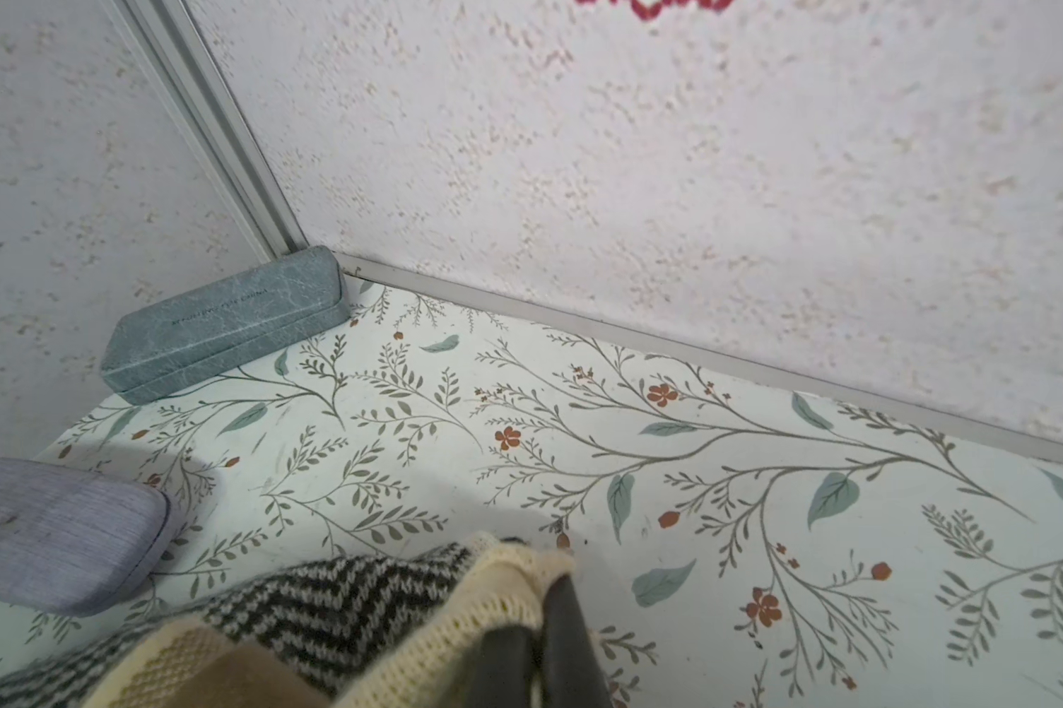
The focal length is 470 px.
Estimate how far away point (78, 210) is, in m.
0.359
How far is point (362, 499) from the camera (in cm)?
26.5
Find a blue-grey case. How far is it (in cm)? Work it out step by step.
Location: (222, 323)
Edges: (206, 284), (238, 366)
Apparent size = √((238 - 206)² + (366 - 284)²) = 88 px
Real size ≈ 6.8 cm
Distance = focal length × real size / apparent size = 470 × 6.8 / 88 = 36.3 cm
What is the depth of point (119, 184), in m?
0.376
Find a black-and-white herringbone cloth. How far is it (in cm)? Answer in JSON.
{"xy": [318, 612], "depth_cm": 18.7}
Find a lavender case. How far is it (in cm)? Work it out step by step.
Location: (26, 531)
Edges: (14, 605), (49, 464)
Apparent size = √((49 - 14)² + (605 - 464)²) = 145 px
Real size ≈ 7.0 cm
Distance = focal length × real size / apparent size = 470 × 7.0 / 145 = 22.7 cm
